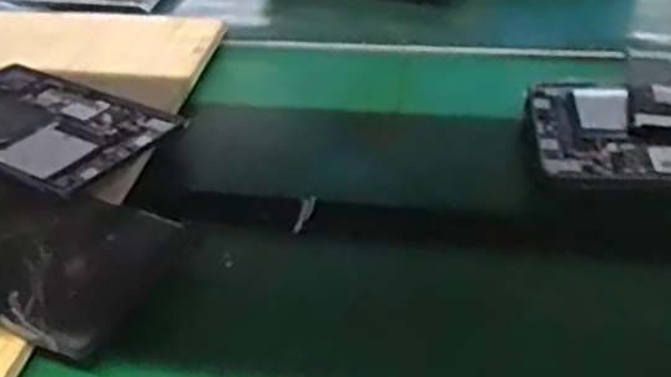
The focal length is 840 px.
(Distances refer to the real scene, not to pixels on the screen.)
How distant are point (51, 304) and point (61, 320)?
18 mm

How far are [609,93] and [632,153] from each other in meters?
0.10

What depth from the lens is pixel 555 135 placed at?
0.79m

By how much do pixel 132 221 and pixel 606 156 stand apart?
410 millimetres

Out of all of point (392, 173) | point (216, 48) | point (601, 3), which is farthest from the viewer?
point (601, 3)

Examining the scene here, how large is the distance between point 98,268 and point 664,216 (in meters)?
0.50

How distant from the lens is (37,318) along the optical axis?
1.908ft

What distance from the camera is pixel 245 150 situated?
0.90 meters

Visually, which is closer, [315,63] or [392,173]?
[392,173]

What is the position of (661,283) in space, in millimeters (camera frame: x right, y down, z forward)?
(296, 90, 808)

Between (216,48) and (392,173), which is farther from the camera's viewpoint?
(216,48)

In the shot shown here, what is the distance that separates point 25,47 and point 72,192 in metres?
0.36

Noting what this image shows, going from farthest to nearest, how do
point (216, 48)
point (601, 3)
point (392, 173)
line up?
point (601, 3) → point (216, 48) → point (392, 173)

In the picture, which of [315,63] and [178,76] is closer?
[178,76]

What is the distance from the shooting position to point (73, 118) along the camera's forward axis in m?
0.82

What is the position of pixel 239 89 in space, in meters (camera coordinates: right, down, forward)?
(-0.119, -0.118, 1.011)

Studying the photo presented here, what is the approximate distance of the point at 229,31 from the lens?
3.385ft

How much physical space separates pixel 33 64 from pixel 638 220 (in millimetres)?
675

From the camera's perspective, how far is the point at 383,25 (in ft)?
3.50

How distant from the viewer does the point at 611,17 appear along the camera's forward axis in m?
1.16

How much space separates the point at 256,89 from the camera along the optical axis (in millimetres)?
1020

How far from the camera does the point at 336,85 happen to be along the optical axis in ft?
3.42

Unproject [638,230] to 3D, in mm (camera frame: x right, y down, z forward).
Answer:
(271, 40, 799)
